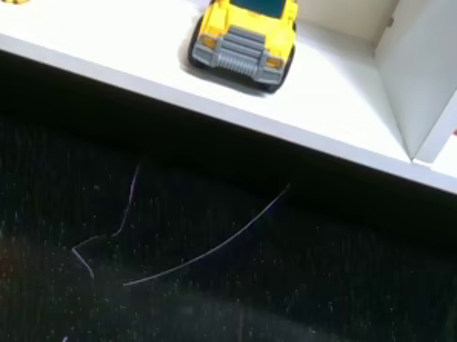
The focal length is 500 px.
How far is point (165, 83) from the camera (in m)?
0.301
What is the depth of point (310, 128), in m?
0.299
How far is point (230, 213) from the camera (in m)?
0.362
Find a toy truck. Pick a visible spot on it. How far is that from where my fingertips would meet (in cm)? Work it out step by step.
Where the fingertips would meet: pixel (183, 339), depth ≈ 9.6 cm
Toy truck: pixel (242, 43), depth ≈ 29.3 cm
Ahead = object depth - fingertip depth = 29.3 - 9.6 = 19.7 cm
Right of the fingertips ≈ 3.5 cm
Down from the fingertips ≈ -10.1 cm
Total distance = √(ahead² + right² + down²) = √(19.7² + 3.5² + (-10.1)²) = 22.4 cm
